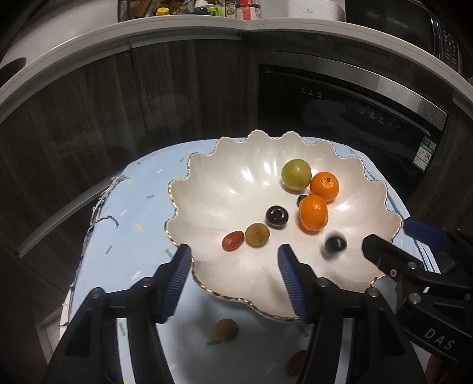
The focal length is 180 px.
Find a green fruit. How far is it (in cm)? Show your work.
Pixel: (295, 174)
Endpoints: (295, 158), (297, 191)
Apparent size = √((297 − 295)² + (191 − 158)²) = 33 px
Actual size ≈ 4.8 cm
Depth = focal length × actual size / apparent size = 180 × 4.8 / 33 = 26.2 cm
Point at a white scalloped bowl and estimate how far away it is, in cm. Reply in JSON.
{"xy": [224, 189], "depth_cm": 27.1}
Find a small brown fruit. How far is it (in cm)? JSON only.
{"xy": [226, 330], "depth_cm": 13.7}
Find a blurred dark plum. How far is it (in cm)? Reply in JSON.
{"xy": [335, 244], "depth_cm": 17.4}
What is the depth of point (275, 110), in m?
0.559
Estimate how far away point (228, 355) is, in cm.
12.9
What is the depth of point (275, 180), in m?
0.291
